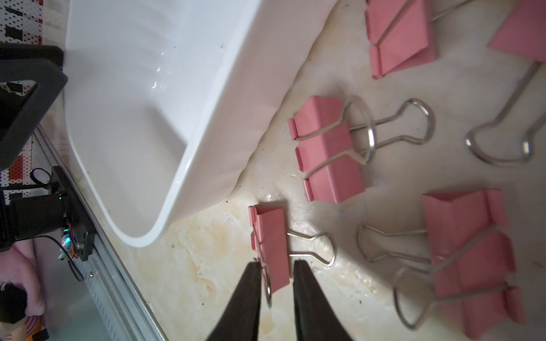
Query: Give the straight-line distance between the pink binder clip at (268, 236) and the tool tip. (Unit: inches) Tell me briefly.
Result: The gap is 1.2 in.
